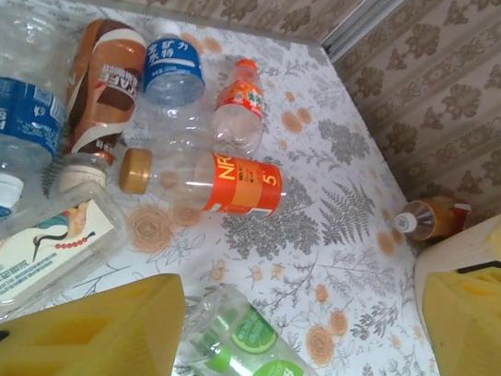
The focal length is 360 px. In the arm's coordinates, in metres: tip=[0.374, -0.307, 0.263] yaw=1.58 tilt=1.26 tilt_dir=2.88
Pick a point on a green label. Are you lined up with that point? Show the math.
Green label: pixel (241, 342)
Going straight down, the gripper lands: below the picture
Offset right in the picture: about 0.095 m
Offset up in the picture: about 0.037 m
Picture right, in the arm's axes = (cos(yaw), sin(yaw)) = (cos(1.58), sin(1.58)) = (-0.009, 1.000)
Picture up, in the arm's axes = (-sin(yaw), cos(yaw)) = (-1.000, -0.009)
Move = offset right * picture right + offset up * picture up = 0.095 * (-0.009, 1.000) + 0.037 * (-1.000, -0.009) = (-0.038, 0.095) m
Goal = tip + move = (0.374, -0.307) + (-0.038, 0.095) = (0.336, -0.212) m
Length of the move = sqrt((-0.038)^2 + 0.095^2) = 0.102 m
Lined up (within 0.02 m)? 0.102 >= 0.02, so no
